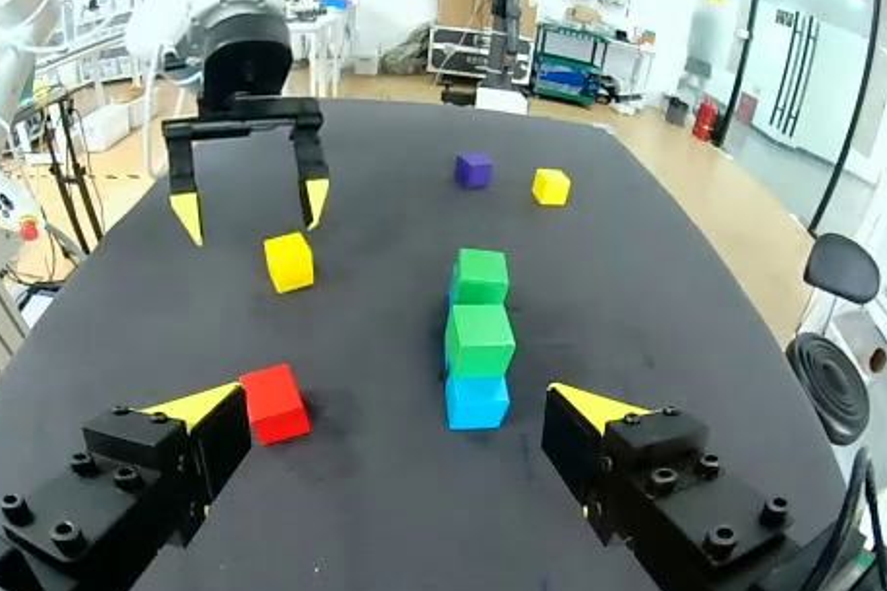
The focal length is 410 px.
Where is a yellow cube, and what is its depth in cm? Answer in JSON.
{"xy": [288, 255], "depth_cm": 29.2}
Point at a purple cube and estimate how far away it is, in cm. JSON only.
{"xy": [473, 168], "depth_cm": 43.9}
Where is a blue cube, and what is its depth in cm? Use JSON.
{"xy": [479, 401], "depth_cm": 20.8}
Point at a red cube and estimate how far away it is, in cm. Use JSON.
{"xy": [275, 405], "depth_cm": 19.2}
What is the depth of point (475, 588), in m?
0.144
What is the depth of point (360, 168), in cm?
47.6
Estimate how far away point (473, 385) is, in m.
0.213
